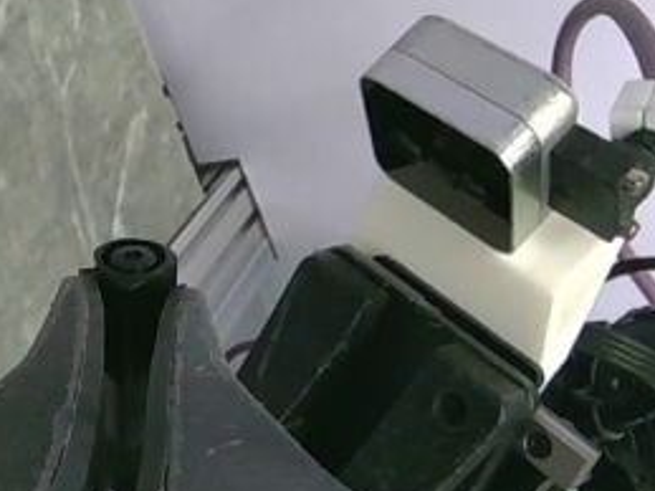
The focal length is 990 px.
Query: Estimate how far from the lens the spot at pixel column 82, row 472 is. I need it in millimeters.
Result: Its depth is about 79 mm.
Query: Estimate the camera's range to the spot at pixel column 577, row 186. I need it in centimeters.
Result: Estimated at 21.4 cm.
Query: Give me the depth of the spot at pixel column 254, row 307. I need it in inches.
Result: Depth: 30.5 in.
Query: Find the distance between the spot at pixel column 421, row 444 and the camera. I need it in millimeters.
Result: Its depth is about 214 mm.
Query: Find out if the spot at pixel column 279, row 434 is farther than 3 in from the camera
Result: Yes.
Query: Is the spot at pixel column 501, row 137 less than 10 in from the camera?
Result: Yes.
